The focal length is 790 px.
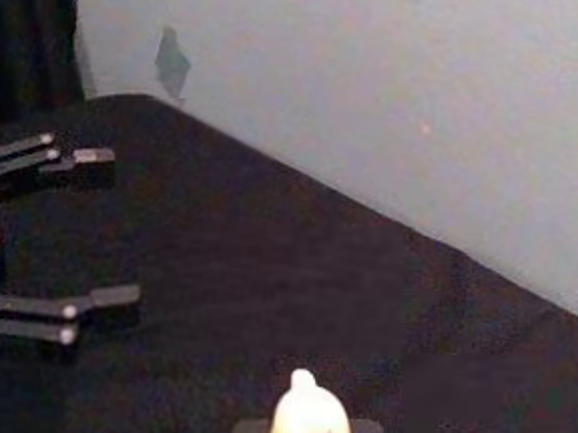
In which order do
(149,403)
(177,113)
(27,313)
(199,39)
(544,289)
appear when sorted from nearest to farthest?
(27,313)
(149,403)
(544,289)
(199,39)
(177,113)

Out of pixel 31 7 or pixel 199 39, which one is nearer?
pixel 199 39

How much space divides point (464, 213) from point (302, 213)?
0.405 feet

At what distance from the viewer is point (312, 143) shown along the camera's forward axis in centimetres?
62.3

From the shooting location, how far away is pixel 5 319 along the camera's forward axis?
0.289 meters

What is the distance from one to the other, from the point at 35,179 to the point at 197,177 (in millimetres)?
298

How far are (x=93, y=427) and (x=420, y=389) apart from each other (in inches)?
6.55

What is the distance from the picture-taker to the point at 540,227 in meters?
0.463

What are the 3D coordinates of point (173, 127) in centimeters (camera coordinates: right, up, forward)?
(-10.9, 8.4, 74.1)

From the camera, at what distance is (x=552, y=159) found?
0.440m

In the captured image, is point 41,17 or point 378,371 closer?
point 378,371

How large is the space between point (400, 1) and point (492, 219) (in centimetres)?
14.8

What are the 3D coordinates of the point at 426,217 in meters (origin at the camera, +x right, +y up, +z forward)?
(0.094, 0.000, 0.543)

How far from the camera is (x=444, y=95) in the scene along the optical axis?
490mm

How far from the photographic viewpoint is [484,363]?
1.380 feet

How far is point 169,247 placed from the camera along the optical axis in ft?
1.802

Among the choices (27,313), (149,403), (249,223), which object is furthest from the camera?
(249,223)

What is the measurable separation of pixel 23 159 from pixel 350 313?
0.213 meters

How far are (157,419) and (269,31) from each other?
0.334 m

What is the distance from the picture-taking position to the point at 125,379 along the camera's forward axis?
16.87 inches

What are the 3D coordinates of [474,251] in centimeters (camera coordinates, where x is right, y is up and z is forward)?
(12.0, -2.3, 51.6)

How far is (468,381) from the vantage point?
0.409m

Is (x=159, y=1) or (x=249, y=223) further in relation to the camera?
(x=159, y=1)
